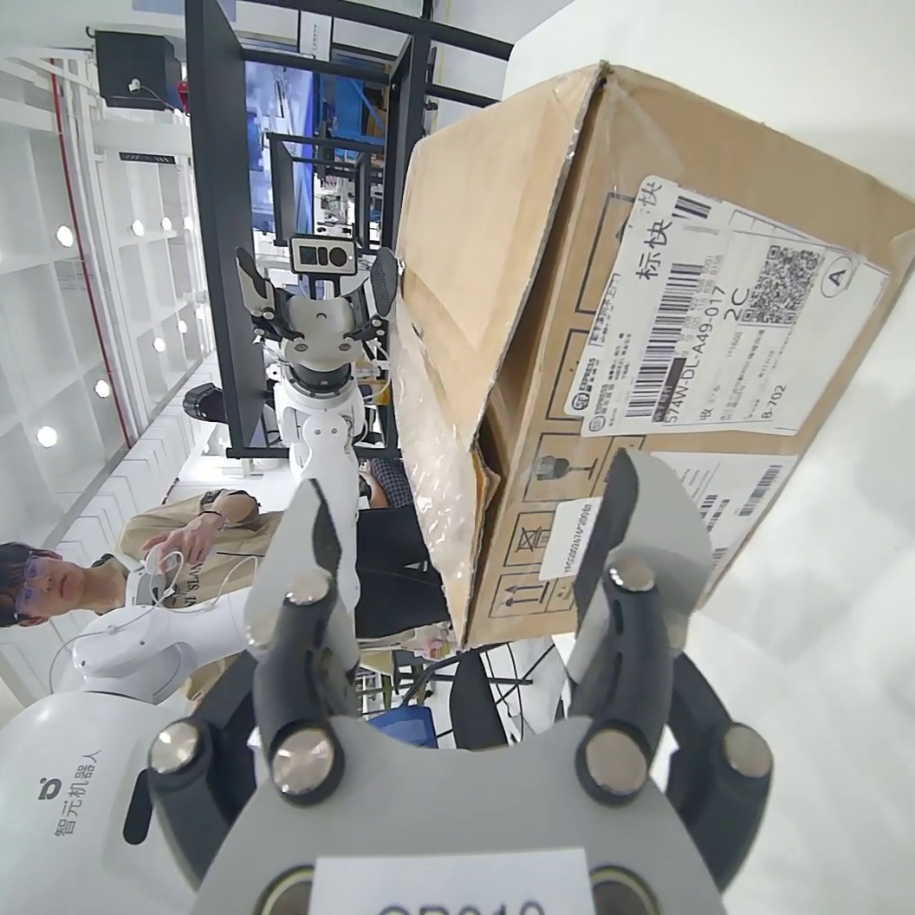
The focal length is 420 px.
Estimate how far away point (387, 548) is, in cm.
96.6
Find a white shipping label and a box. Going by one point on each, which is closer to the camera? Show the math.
White shipping label: at (724, 319), depth ≈ 14.8 cm
Box: at (628, 265), depth ≈ 12.7 cm
Comparison: 12.7 < 14.8
Closer to the camera: box
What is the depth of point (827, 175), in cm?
12.7
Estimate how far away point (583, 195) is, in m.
0.11
